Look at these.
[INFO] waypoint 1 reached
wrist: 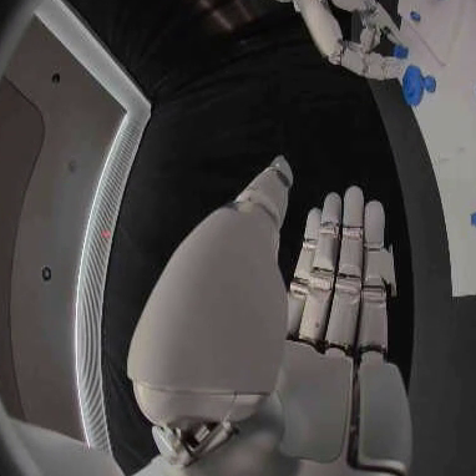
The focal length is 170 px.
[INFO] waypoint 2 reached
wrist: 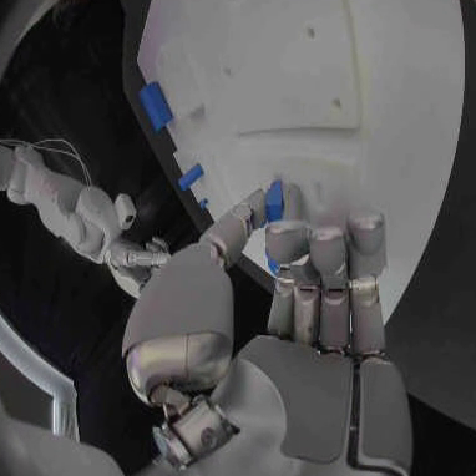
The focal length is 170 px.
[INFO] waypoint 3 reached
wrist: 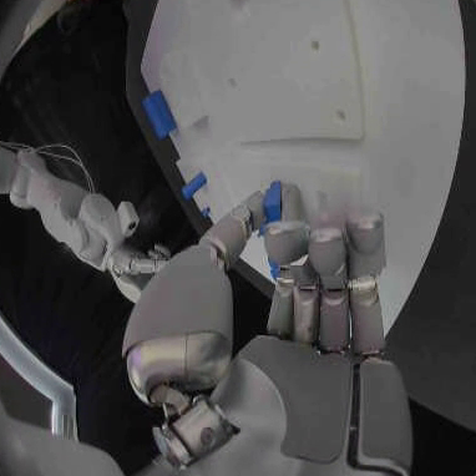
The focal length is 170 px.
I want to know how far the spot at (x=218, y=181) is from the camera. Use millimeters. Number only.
230
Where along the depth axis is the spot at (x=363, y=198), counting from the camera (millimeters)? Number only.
92
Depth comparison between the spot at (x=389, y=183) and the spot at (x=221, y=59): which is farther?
spot at (x=221, y=59)
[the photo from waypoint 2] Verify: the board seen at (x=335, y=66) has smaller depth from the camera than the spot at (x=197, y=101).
Yes
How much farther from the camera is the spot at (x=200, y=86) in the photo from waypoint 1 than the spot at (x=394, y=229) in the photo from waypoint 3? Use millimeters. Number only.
1091
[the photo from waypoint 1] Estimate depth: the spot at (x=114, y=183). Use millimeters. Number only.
1240
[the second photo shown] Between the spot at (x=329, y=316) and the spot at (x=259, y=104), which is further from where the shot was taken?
spot at (x=259, y=104)
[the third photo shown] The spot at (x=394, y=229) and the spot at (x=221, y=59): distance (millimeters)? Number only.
168
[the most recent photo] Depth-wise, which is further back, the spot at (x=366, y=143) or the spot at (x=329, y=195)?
spot at (x=329, y=195)
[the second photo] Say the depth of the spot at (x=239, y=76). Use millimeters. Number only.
105
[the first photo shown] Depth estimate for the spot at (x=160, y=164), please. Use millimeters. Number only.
1116
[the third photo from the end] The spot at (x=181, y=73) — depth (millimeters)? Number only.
1128
